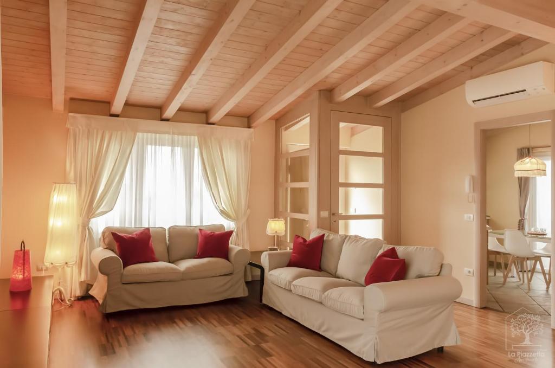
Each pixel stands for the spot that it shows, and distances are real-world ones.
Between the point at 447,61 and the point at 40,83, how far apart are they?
4.51m

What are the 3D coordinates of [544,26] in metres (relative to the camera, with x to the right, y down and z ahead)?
(2.00, -1.18, 3.17)

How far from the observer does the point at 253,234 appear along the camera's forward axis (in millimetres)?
6367

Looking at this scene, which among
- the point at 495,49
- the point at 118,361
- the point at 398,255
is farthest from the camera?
the point at 495,49

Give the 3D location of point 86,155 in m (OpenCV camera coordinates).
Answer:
(-2.34, -0.35, 5.20)

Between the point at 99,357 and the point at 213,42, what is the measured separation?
9.09 feet

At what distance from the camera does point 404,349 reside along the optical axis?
10.8ft

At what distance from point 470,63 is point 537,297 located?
3082 mm

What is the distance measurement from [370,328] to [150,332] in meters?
2.04

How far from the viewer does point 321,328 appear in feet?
12.5

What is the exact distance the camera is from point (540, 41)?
14.1 ft

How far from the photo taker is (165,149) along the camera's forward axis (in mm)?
5707

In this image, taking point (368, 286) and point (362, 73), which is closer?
point (368, 286)

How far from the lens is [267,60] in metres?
4.24

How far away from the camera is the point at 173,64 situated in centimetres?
446

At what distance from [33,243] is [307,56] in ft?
12.6

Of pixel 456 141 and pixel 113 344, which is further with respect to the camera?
pixel 456 141

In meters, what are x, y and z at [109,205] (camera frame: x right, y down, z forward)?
(-2.11, 0.27, 5.30)

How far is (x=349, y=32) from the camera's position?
4094mm

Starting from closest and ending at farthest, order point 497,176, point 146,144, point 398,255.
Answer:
point 398,255 < point 146,144 < point 497,176

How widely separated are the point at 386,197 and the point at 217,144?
250 cm

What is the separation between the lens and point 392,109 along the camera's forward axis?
6023 millimetres
